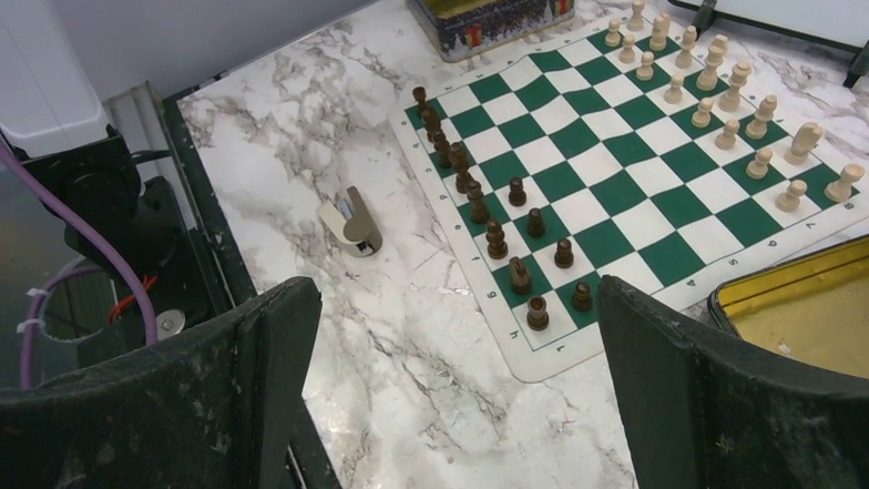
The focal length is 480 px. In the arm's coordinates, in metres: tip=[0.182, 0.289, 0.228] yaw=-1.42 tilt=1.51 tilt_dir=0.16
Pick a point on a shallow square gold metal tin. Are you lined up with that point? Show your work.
Shallow square gold metal tin: at (837, 308)
Spot straight below the gripper: (507, 444)
Offset right in the picture ≈ 0.236 m
Offset up in the picture ≈ 0.077 m
Picture right, in the arm's axes = (cos(yaw), sin(yaw)) = (cos(-1.42), sin(-1.42)) = (0.150, -0.989)
Picture up, in the arm's axes = (-sin(yaw), cos(yaw)) = (0.989, 0.150)
Move = offset right × picture right + offset up × picture up = 0.236 × (0.150, -0.989) + 0.077 × (0.989, 0.150) = (0.112, -0.222) m
Goal = tip + move = (0.182, 0.289) + (0.112, -0.222) = (0.294, 0.067) m
Distance to move = √(0.112² + (-0.222)²) = 0.249 m
Lined up (within 0.02 m)? 0.249 ≥ 0.02, so no
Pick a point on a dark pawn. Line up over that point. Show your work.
Dark pawn: at (498, 250)
Spot straight below the gripper: (507, 444)
Offset right in the picture ≈ 0.001 m
Offset up in the picture ≈ 0.147 m
Picture right, in the arm's axes = (cos(yaw), sin(yaw)) = (cos(-1.42), sin(-1.42)) = (0.150, -0.989)
Picture up, in the arm's axes = (-sin(yaw), cos(yaw)) = (0.989, 0.150)
Move = offset right × picture right + offset up × picture up = 0.001 × (0.150, -0.989) + 0.147 × (0.989, 0.150) = (0.146, 0.021) m
Goal = tip + move = (0.182, 0.289) + (0.146, 0.021) = (0.328, 0.310) m
Distance to move = √(0.146² + 0.021²) = 0.148 m
Lined up before moving (within 0.02 m)? 0.148 ≥ 0.02, so no
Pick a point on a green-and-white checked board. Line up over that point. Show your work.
Green-and-white checked board: at (674, 223)
Spot straight below the gripper: (507, 444)
Offset right in the picture ≈ 0.145 m
Offset up in the picture ≈ 0.161 m
Picture right, in the arm's axes = (cos(yaw), sin(yaw)) = (cos(-1.42), sin(-1.42)) = (0.150, -0.989)
Picture up, in the arm's axes = (-sin(yaw), cos(yaw)) = (0.989, 0.150)
Move = offset right × picture right + offset up × picture up = 0.145 × (0.150, -0.989) + 0.161 × (0.989, 0.150) = (0.181, -0.119) m
Goal = tip + move = (0.182, 0.289) + (0.181, -0.119) = (0.363, 0.170) m
Distance to move = √(0.181² + (-0.119)²) = 0.217 m
Lined up before moving (within 0.02 m)? 0.217 ≥ 0.02, so no
